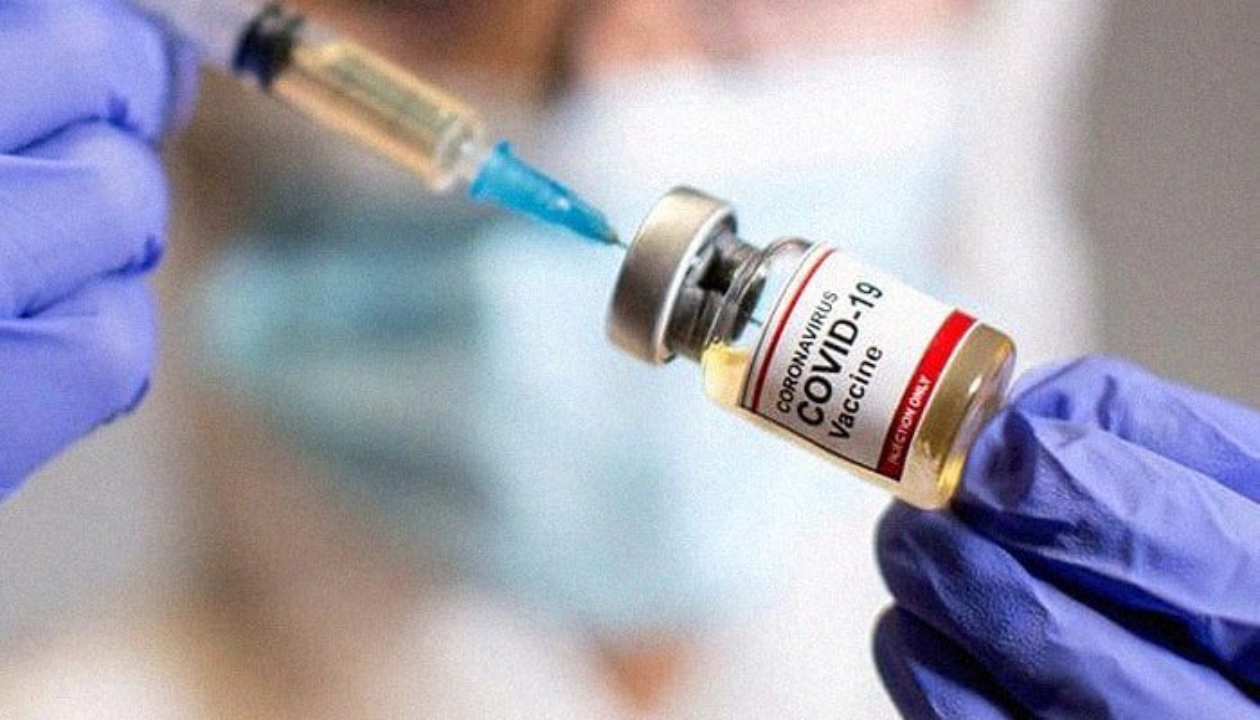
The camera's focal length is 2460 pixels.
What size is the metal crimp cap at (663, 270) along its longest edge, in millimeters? Lengthwise, the metal crimp cap at (663, 270) comes in at around 15 millimeters.
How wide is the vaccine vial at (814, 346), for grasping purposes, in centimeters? A gripper closing on the vaccine vial at (814, 346) needs an opening of about 1.6 centimeters.
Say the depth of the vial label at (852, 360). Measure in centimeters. From the viewpoint of this photo, the vial label at (852, 360) is 20.6 centimeters away.
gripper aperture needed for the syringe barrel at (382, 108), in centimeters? The estimated width of the syringe barrel at (382, 108) is 0.8 centimeters.
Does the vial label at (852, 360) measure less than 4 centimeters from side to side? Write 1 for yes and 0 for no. 1
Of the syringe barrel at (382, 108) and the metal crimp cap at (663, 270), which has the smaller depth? Out of the syringe barrel at (382, 108) and the metal crimp cap at (663, 270), closest to the camera is the metal crimp cap.
